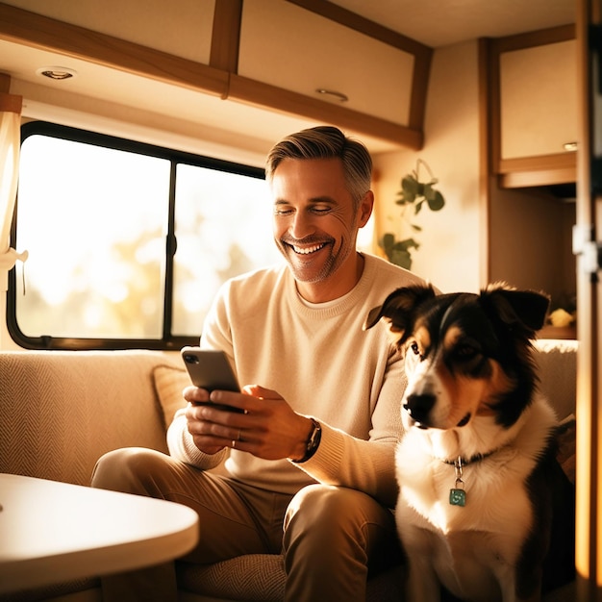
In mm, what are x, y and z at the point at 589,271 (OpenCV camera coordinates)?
(402, -41, 1125)

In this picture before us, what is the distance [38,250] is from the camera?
3.26 m

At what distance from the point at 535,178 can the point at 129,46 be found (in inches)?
80.9

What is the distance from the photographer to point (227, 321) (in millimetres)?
2168

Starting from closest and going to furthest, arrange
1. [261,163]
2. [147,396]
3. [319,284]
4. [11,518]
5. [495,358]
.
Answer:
[11,518] < [495,358] < [319,284] < [147,396] < [261,163]

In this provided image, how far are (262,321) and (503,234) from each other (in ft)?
7.62

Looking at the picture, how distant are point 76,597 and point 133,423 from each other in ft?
2.33

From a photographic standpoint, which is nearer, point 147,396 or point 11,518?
point 11,518

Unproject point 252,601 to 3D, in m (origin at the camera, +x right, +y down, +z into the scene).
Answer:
(-0.11, 0.66, 1.77)

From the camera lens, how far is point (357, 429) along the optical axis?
194 cm

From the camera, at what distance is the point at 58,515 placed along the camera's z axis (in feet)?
3.71

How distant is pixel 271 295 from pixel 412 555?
80 cm

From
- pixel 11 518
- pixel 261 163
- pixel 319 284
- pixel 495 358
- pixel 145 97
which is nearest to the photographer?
pixel 11 518

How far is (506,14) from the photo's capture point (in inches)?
147

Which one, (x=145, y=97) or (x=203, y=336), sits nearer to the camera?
(x=203, y=336)

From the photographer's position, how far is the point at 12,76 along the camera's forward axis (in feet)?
9.96

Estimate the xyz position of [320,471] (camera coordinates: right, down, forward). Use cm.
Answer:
(4, 36, 168)

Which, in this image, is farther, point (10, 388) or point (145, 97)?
point (145, 97)

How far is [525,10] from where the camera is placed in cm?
365

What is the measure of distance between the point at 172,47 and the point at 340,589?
2251 millimetres

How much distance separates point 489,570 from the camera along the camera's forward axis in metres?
1.63

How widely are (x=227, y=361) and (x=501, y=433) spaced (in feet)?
1.88

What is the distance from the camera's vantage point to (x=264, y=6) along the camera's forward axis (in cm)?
340
